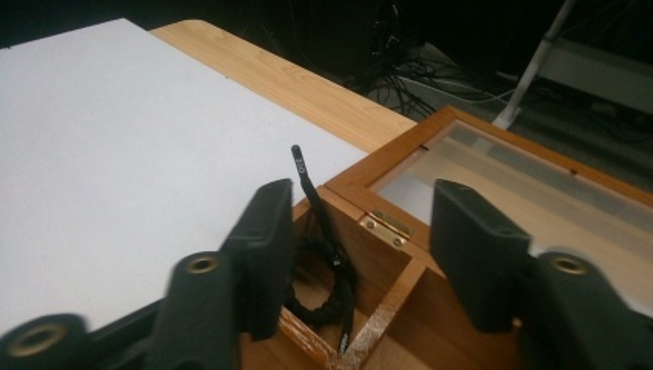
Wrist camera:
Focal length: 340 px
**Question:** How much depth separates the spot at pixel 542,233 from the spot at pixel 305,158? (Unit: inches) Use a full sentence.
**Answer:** With the spot at pixel 542,233 set to zero depth, the spot at pixel 305,158 sits at 2.0 inches.

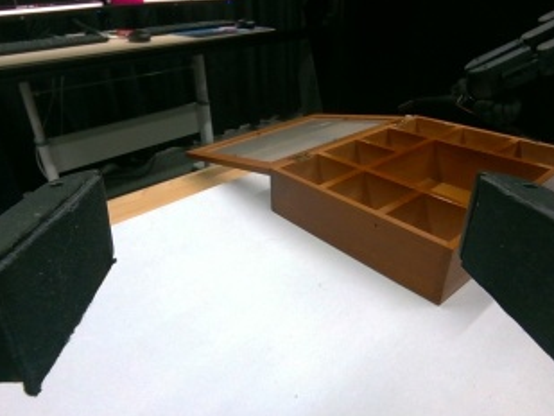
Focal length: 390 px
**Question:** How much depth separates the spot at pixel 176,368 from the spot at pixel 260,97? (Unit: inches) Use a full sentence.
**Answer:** With the spot at pixel 176,368 set to zero depth, the spot at pixel 260,97 sits at 96.5 inches.

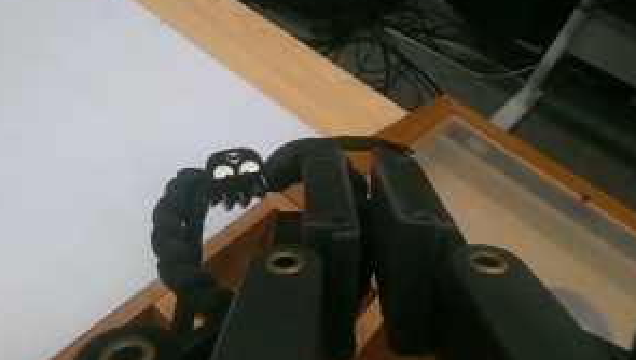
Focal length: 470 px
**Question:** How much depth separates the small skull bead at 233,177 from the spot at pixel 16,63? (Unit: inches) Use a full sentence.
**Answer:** With the small skull bead at 233,177 set to zero depth, the spot at pixel 16,63 sits at 7.8 inches.

